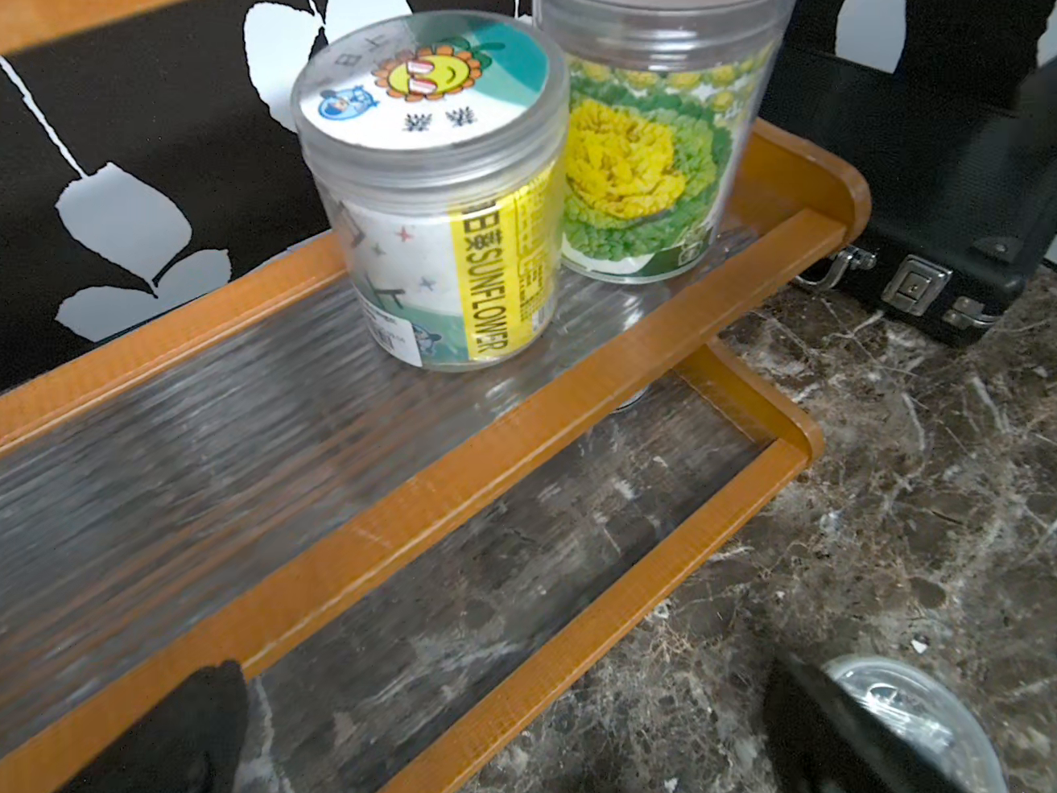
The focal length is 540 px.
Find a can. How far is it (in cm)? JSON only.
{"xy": [431, 102], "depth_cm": 14.9}
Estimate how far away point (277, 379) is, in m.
0.210
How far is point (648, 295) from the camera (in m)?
0.221
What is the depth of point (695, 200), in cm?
19.9
